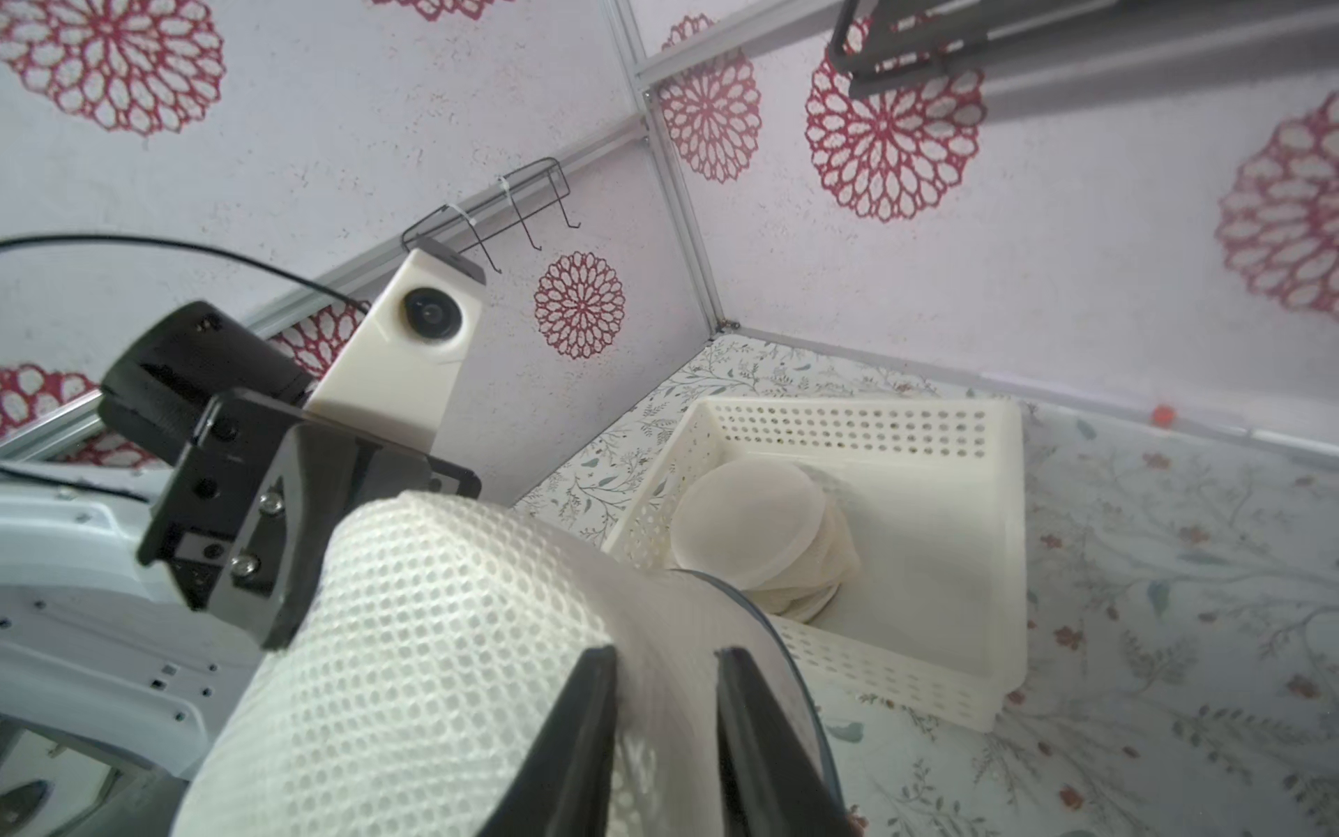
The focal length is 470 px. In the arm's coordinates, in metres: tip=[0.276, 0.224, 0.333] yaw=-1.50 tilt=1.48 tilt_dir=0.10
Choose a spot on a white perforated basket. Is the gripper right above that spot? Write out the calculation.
White perforated basket: at (918, 635)
Spot straight below the gripper: (667, 676)
Error right in the picture ≈ 0.111 m
Error up in the picture ≈ 0.182 m
Picture right, in the arm's axes = (cos(yaw), sin(yaw)) = (cos(-1.50), sin(-1.50)) = (0.071, -0.997)
Picture up, in the arm's axes = (-sin(yaw), cos(yaw)) = (0.997, 0.071)
Move = error right × picture right + error up × picture up = 0.111 × (0.071, -0.997) + 0.182 × (0.997, 0.071) = (0.189, -0.098) m
Goal = tip + move = (0.276, 0.224) + (0.189, -0.098) = (0.465, 0.126) m
Distance to move = √(0.189² + (-0.098)²) = 0.213 m
Lined up (within 0.02 m)? 0.213 ≥ 0.02, so no
